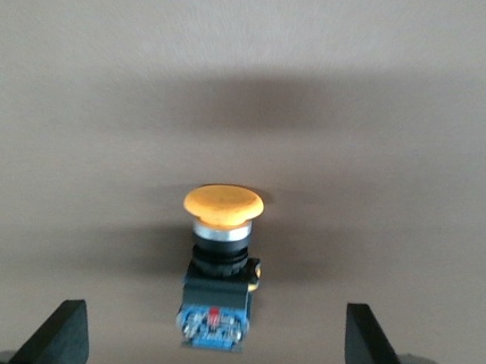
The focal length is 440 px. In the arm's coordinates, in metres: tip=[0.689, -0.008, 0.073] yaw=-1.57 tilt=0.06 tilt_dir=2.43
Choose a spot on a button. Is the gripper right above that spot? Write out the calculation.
Button: pixel (219, 265)
Going straight down, the gripper lands at: (231, 258)
Gap right in the picture ≈ -0.006 m
Gap up in the picture ≈ -0.003 m
Picture right, in the arm's axes = (cos(yaw), sin(yaw)) = (cos(-1.57), sin(-1.57)) = (0.001, -1.000)
Picture up, in the arm's axes = (-sin(yaw), cos(yaw)) = (1.000, 0.001)
Move = gap right × picture right + gap up × picture up = -0.006 × (0.001, -1.000) + (-0.003) × (1.000, 0.001) = (-0.003, 0.006) m
New position = tip + move = (0.689, -0.008) + (-0.003, 0.006) = (0.686, -0.002) m
Length of the move = √((-0.003)² + 0.006²) = 0.007 m
Lined up (within 0.02 m)? 0.007 < 0.02, so yes
